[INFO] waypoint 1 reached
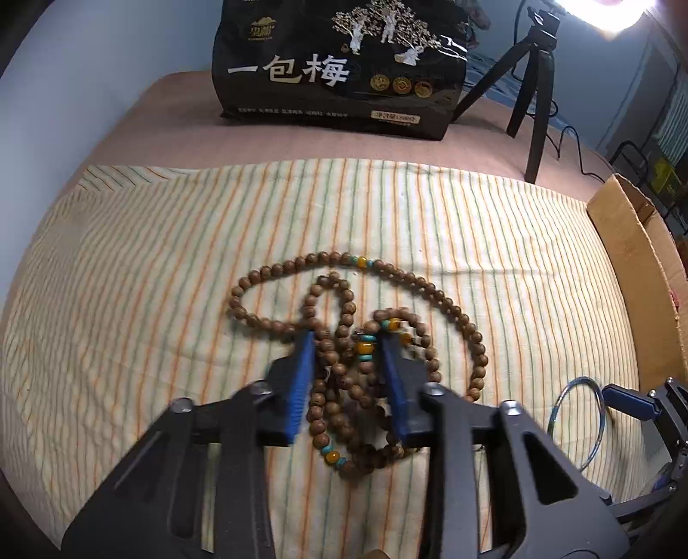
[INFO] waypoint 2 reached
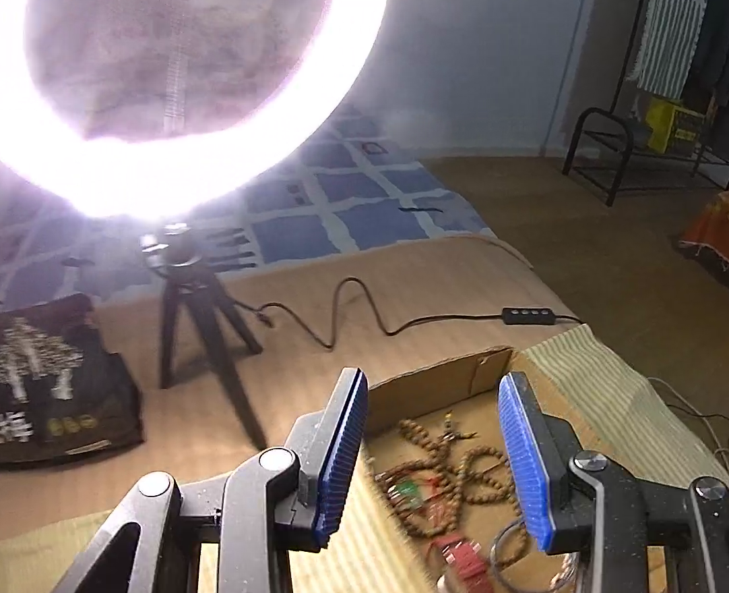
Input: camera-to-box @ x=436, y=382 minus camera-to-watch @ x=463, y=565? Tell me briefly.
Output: Just about 138 millimeters.
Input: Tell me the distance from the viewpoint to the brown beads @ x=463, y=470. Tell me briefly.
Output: Roughly 317 millimeters from the viewpoint.
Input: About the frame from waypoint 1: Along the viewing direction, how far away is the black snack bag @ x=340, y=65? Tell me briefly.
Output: Maybe 180 millimeters.
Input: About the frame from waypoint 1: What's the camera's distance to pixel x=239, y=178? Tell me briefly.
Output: Around 174 millimeters.
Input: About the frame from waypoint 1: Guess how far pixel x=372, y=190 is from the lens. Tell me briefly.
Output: Depth: 178 millimeters.
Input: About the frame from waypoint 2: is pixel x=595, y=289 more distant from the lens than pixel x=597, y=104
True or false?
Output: False.
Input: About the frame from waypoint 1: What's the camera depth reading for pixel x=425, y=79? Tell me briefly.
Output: The depth is 184 millimeters.
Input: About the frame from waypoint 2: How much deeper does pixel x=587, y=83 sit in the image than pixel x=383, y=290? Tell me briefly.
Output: 1213 millimeters, approximately.
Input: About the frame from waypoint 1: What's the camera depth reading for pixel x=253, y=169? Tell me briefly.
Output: It's 179 millimeters away.
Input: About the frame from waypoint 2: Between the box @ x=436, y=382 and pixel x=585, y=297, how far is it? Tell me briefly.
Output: ~910 millimeters
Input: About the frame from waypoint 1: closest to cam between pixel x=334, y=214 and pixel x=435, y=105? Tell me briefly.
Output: That's pixel x=334, y=214.
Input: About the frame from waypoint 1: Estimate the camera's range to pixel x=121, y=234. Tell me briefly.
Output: 140 millimeters or so.
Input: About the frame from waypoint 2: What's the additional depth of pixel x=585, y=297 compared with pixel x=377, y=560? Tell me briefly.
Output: Pixel x=585, y=297 sits 794 millimeters further back.
